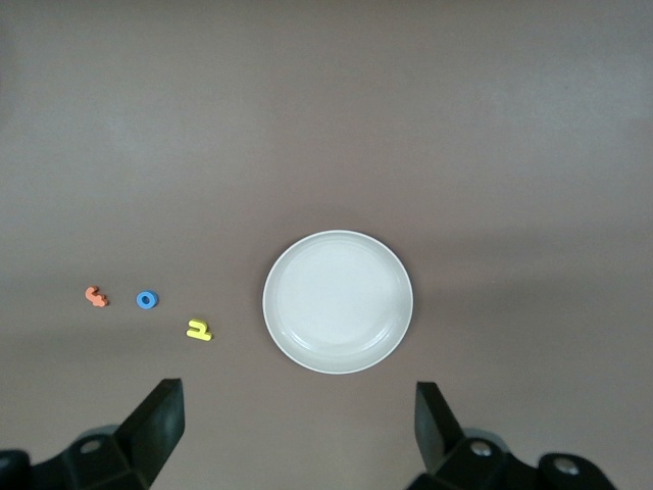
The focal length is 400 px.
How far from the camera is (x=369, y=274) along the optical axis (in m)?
0.534

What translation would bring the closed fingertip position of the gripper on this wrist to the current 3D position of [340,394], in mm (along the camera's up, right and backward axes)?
(-155, 27, -407)

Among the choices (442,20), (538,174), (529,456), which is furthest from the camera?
(529,456)

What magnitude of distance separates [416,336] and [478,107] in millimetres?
315

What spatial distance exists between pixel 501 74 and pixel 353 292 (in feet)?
1.108

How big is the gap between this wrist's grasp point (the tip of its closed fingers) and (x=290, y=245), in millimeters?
375

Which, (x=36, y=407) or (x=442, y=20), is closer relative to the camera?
(x=442, y=20)

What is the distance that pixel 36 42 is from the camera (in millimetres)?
486

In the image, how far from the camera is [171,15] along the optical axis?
1.576 ft

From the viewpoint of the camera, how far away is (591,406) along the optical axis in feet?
1.877

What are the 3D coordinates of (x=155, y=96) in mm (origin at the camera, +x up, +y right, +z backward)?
(190, -220, -497)

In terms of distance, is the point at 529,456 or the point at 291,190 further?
the point at 529,456

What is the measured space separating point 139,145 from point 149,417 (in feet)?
1.535

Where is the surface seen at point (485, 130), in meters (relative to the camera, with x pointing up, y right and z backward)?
(0.150, 0.201, -0.505)

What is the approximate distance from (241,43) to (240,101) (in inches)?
2.73

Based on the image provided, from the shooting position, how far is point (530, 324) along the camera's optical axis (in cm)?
55.1

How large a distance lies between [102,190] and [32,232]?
11.6 centimetres

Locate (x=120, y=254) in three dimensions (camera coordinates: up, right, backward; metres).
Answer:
(-0.011, -0.282, -0.533)

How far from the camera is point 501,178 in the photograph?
516 mm

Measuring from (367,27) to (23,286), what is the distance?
0.574 metres

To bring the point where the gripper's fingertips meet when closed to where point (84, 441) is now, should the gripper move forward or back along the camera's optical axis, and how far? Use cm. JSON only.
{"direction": "back", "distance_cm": 5.5}

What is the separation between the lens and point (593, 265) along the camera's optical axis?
53.7 cm

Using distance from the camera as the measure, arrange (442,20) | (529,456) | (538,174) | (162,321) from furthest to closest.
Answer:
(529,456) > (162,321) > (538,174) > (442,20)

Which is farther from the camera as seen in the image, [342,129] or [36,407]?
[36,407]

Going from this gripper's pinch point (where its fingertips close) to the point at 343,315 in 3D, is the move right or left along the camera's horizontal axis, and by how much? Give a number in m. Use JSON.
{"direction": "right", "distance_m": 0.031}

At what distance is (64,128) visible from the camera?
0.503 m

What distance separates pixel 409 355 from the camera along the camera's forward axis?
56.0cm
